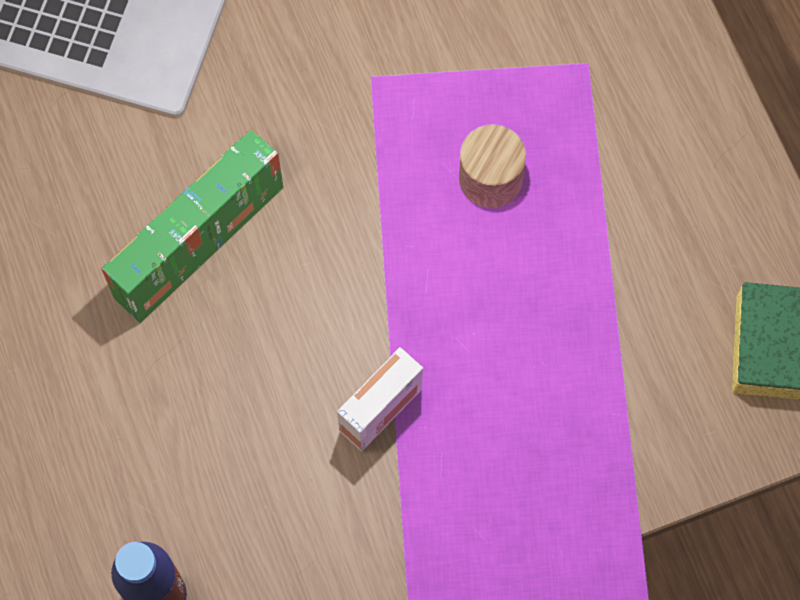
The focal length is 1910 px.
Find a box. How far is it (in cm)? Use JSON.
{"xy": [380, 399], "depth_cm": 161.8}
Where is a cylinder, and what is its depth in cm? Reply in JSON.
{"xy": [491, 166], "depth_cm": 169.8}
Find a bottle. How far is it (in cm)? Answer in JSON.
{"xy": [146, 573], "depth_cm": 148.9}
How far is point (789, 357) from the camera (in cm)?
166.4
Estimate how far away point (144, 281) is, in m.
1.644
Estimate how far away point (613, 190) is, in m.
1.754
